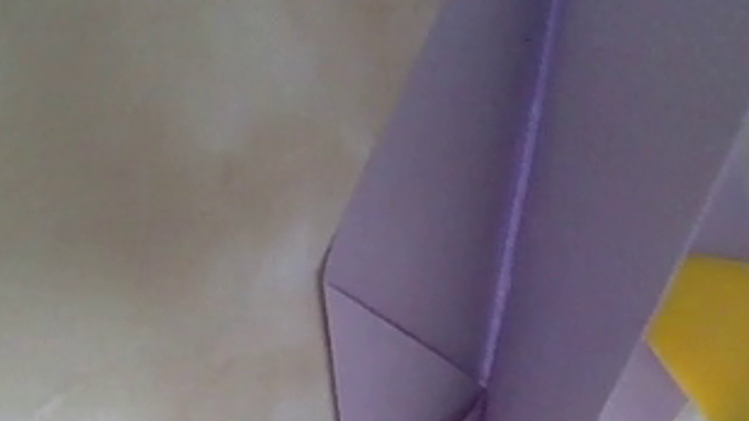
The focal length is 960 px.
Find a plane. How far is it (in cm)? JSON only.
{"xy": [555, 293], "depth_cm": 17.1}
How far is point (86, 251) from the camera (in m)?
0.12
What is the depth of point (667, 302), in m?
0.19
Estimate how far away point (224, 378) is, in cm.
14.6
